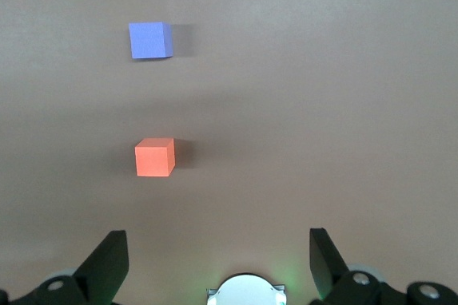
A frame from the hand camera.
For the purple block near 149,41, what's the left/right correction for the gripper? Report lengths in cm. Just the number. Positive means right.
-14.1
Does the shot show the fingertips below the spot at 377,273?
no
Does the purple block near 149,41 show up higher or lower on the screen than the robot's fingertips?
higher
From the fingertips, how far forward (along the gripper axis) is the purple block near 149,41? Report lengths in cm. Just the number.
39.5
